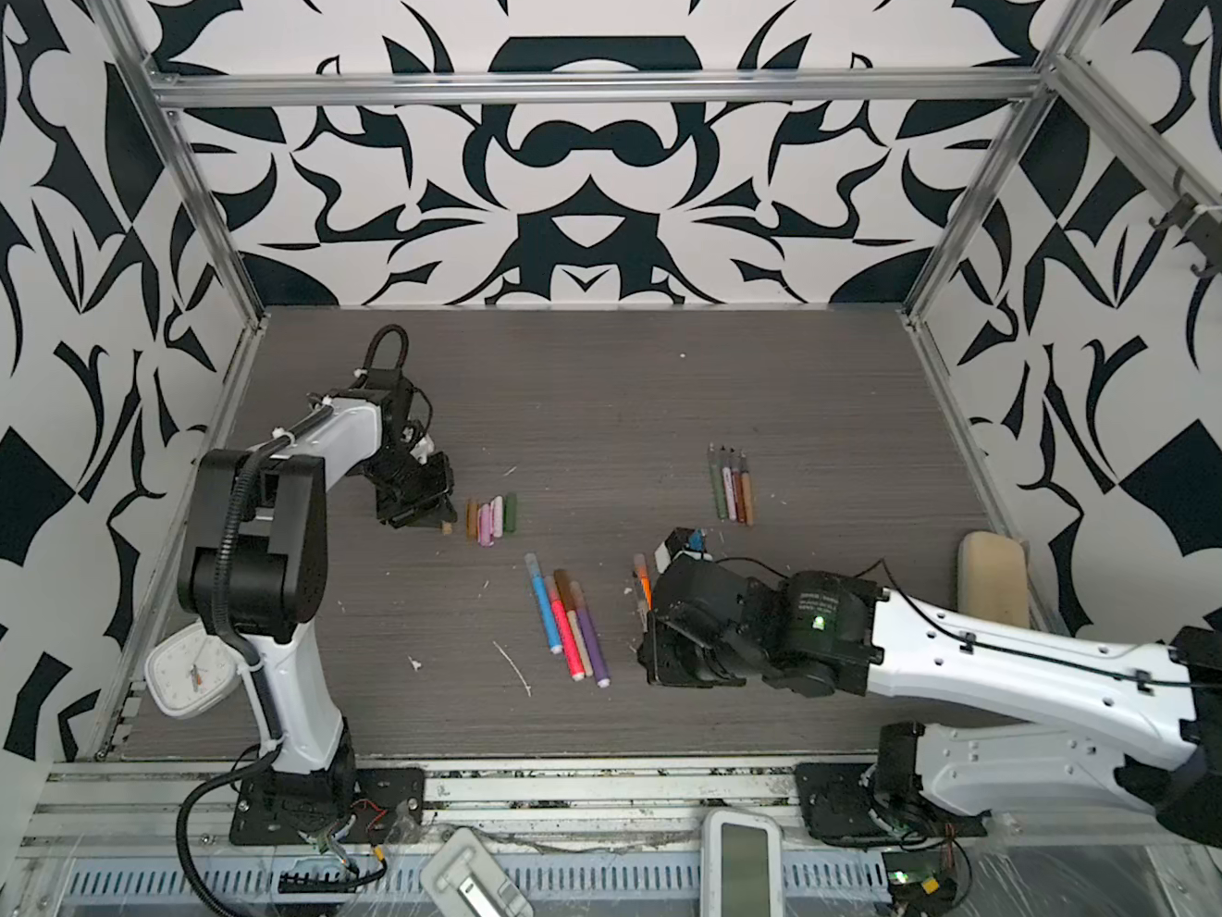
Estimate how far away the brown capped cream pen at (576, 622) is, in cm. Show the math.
Actual span ≈ 13.4 cm
Edge pixels: (559, 569), (592, 674)
Span in the image = √((592 − 559)² + (674 − 569)²) = 110 px
Focal length ≈ 700 px
Depth = focal length × actual span / span in the image = 700 × 13.4 / 110 = 85.3 cm
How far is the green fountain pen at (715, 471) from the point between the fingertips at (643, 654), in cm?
34.8
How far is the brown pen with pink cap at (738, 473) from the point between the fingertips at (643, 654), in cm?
36.0
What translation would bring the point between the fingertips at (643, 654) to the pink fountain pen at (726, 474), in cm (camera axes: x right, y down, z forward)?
15.3, -15.4, 27.0
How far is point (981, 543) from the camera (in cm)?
90.7
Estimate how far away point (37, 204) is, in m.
0.76
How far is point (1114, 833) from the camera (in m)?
0.73
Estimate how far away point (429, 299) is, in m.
1.25
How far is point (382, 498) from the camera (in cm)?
88.9
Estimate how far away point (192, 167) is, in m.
1.03
